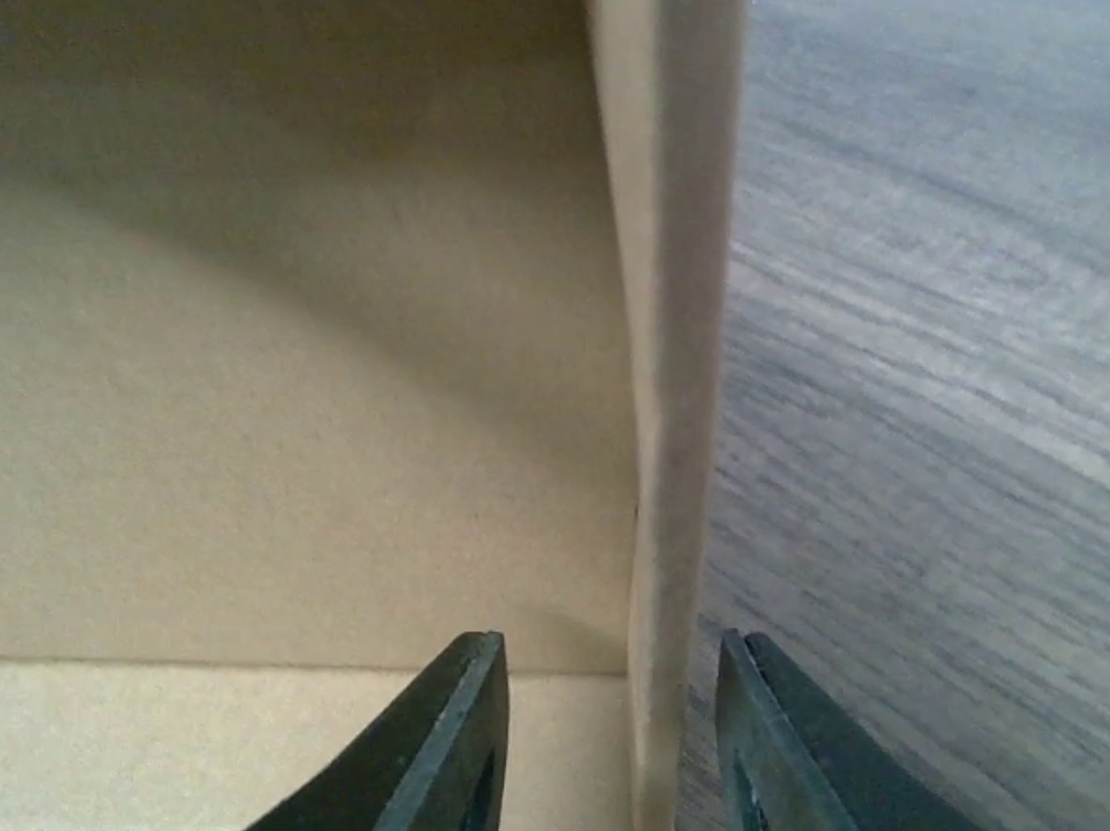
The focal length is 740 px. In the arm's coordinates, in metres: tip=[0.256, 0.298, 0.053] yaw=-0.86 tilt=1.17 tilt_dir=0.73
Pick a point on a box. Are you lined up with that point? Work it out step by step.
Box: pixel (365, 235)
Where the gripper would land if lowered straight down: (621, 770)
Offset right in the image ≈ -0.027 m
Offset up in the image ≈ 0.035 m
Image right, in the arm's axes = (cos(yaw), sin(yaw)) = (cos(-0.86), sin(-0.86)) = (0.652, -0.758)
Image up, in the arm's axes = (-sin(yaw), cos(yaw)) = (0.758, 0.652)
Move = offset right × image right + offset up × image up = -0.027 × (0.652, -0.758) + 0.035 × (0.758, 0.652) = (0.009, 0.043) m
New position = tip + move = (0.256, 0.298) + (0.009, 0.043) = (0.265, 0.341) m
Distance to move = √(0.009² + 0.043²) = 0.044 m
Lined up (within 0.02 m)? 0.044 ≥ 0.02, so no
